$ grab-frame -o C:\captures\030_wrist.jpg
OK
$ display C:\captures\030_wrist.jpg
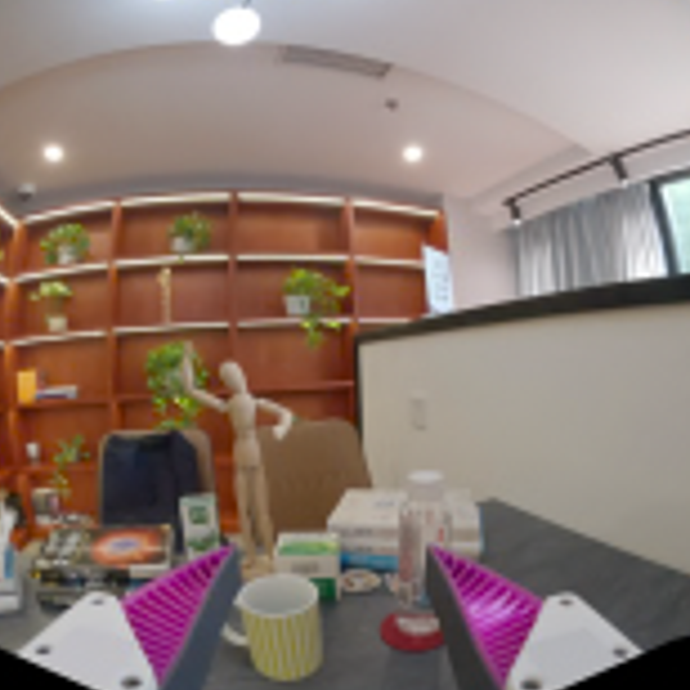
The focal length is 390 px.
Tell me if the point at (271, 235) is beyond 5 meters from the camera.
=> No
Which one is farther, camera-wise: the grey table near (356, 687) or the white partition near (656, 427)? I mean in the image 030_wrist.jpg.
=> The white partition is farther.
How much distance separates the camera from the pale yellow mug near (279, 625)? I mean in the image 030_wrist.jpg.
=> That's 0.28 meters.
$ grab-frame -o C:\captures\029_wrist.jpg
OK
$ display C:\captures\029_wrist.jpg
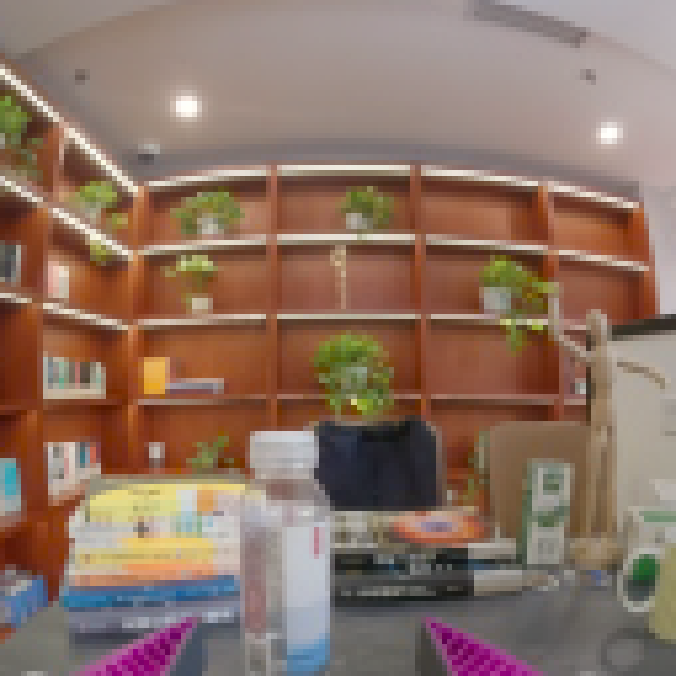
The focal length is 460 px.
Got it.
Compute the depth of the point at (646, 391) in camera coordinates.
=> 1.10 meters or so.
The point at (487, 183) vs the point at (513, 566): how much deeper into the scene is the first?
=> The point at (487, 183) is farther by 2.20 meters.
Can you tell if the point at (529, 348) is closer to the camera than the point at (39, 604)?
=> No
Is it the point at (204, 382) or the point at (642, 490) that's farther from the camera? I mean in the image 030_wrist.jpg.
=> The point at (204, 382).
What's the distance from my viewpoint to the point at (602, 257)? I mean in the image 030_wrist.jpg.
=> I'd say 2.10 meters.
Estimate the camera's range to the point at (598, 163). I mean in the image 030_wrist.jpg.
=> Close to 1.89 meters.
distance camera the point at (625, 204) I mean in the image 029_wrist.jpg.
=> 2.58 meters, roughly.
